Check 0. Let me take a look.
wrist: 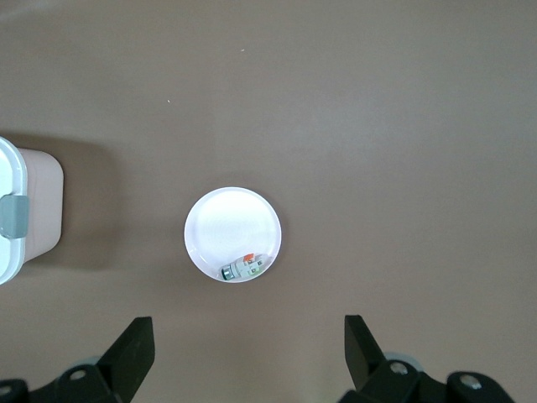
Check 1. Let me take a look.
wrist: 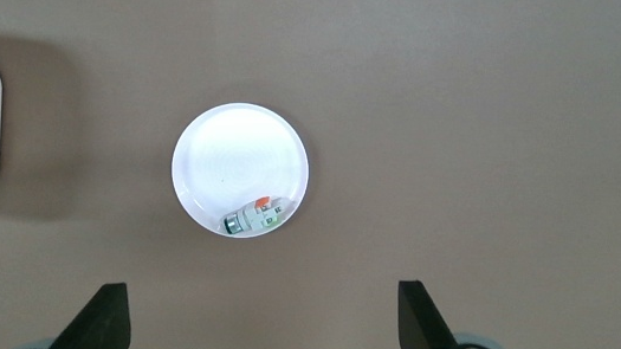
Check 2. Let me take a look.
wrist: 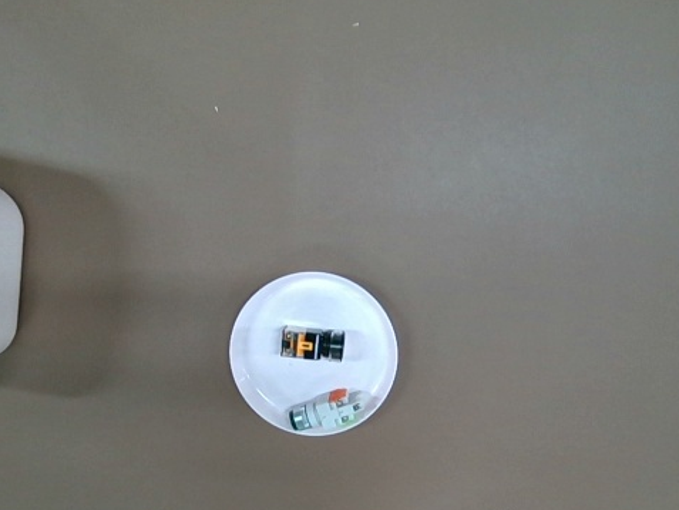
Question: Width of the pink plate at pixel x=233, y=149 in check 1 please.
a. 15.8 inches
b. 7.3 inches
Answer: b

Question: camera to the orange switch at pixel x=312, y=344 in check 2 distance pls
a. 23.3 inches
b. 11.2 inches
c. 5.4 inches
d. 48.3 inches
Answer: a

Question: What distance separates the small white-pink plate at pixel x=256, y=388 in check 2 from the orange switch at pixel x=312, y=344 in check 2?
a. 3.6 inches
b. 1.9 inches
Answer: a

